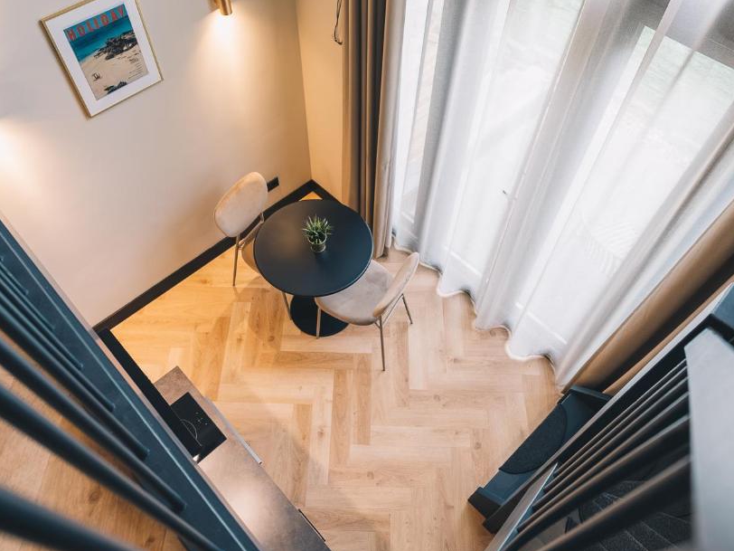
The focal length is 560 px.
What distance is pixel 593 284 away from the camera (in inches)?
111

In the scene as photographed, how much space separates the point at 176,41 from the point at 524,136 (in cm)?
182

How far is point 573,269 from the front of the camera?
9.38ft

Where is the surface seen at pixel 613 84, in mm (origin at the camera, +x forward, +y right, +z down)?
(2105, 914, -708)

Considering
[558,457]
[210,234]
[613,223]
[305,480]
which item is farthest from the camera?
[210,234]

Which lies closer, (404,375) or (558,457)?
(558,457)

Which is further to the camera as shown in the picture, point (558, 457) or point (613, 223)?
point (613, 223)

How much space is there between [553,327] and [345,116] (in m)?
1.73

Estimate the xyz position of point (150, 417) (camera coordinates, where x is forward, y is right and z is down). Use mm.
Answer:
(1067, -413, 271)

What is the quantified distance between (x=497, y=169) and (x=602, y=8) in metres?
1.07

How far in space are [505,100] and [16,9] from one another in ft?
6.99

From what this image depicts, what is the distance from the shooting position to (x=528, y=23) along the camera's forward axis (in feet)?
7.66

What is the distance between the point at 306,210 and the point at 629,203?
1.81m

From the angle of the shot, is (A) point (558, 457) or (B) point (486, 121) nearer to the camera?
(A) point (558, 457)

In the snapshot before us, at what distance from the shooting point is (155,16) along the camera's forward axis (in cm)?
274

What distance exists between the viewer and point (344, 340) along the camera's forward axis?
359cm

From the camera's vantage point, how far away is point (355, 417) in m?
3.28

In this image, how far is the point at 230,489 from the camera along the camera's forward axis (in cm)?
221

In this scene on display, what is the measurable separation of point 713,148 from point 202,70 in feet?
8.17

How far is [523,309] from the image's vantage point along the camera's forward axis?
127 inches

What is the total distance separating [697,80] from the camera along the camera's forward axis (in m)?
1.90

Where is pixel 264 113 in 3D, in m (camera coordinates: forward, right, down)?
(3.65, -0.67, -1.05)

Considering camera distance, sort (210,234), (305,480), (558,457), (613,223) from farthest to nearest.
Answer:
(210,234)
(305,480)
(613,223)
(558,457)
